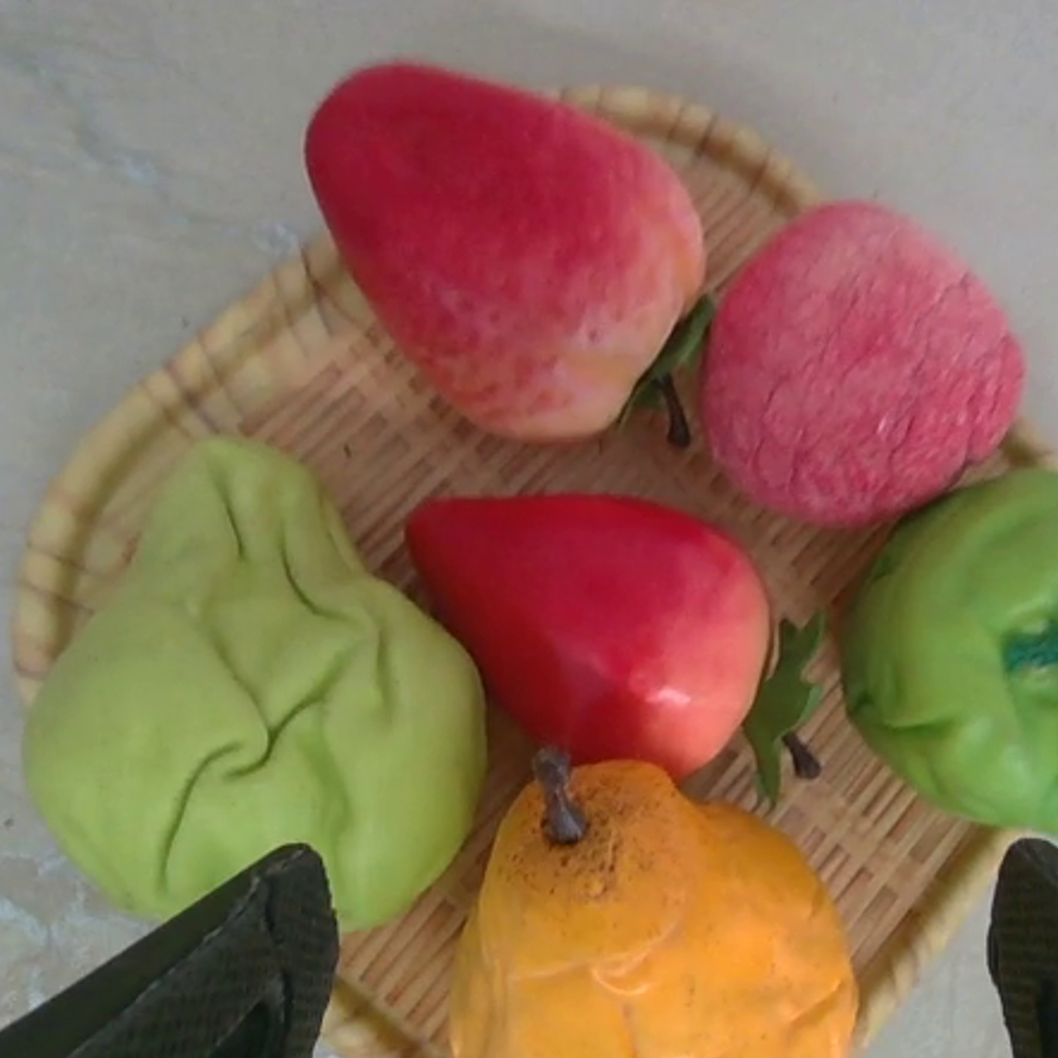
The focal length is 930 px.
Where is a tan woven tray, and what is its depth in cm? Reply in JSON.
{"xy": [194, 371], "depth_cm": 17.7}
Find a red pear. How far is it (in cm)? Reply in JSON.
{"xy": [588, 634], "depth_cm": 15.5}
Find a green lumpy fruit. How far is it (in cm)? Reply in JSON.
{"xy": [242, 693], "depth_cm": 12.9}
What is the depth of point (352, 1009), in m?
0.175
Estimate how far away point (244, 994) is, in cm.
8.0
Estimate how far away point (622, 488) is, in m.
0.209
